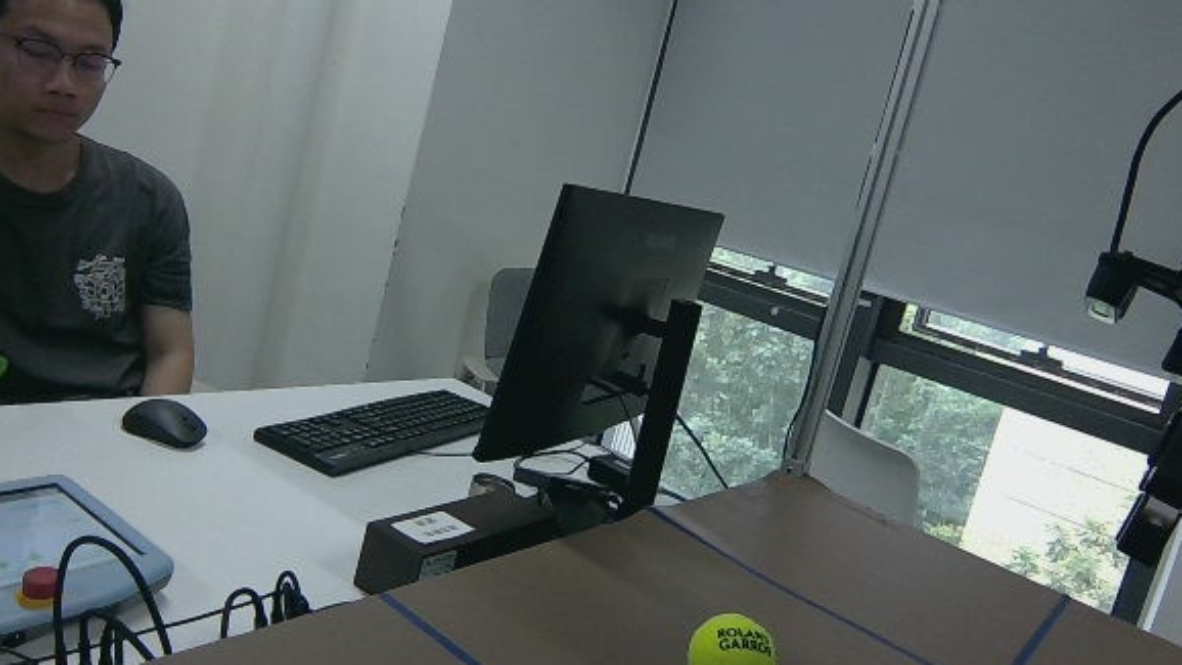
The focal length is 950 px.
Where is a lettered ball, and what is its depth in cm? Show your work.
Position in the image: (731, 647)
Endpoints: (688, 657), (776, 657)
Apparent span = 776 - 688 = 88 px
Actual span ≈ 6.6 cm
Depth = focal length * actual span / apparent span = 950 * 6.6 / 88 = 71.2 cm
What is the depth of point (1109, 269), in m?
0.608
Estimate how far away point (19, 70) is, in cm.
129.5
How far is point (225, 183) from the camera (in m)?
2.571
